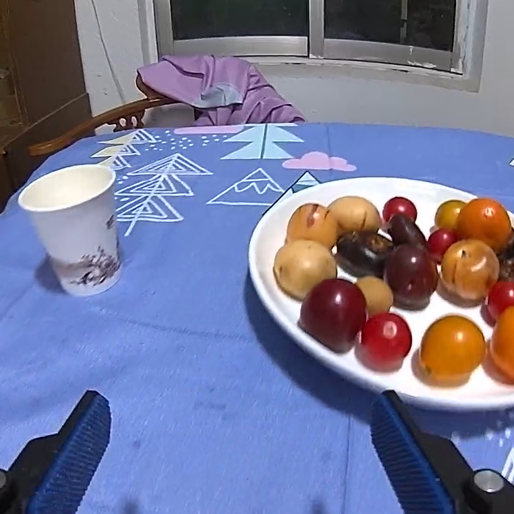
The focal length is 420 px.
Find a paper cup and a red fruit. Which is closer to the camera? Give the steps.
Paper cup: pixel (86, 201), depth ≈ 25.3 cm
Red fruit: pixel (333, 307), depth ≈ 22.2 cm
Compare the depths: 22.2 < 25.3
Closer: red fruit
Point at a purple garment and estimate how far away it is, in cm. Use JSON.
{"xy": [224, 88], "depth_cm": 99.6}
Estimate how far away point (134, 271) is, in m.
0.33
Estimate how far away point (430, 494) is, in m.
0.07
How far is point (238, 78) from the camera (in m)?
0.99
